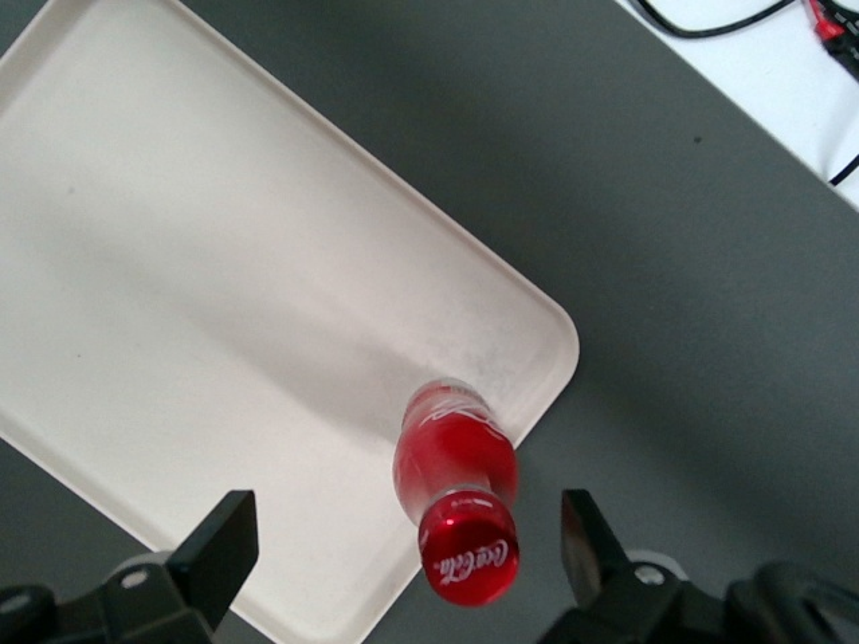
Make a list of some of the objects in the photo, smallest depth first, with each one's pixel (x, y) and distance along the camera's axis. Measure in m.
red Coca-Cola bottle: [455, 474]; 0.178 m
white plastic tray: [208, 289]; 0.317 m

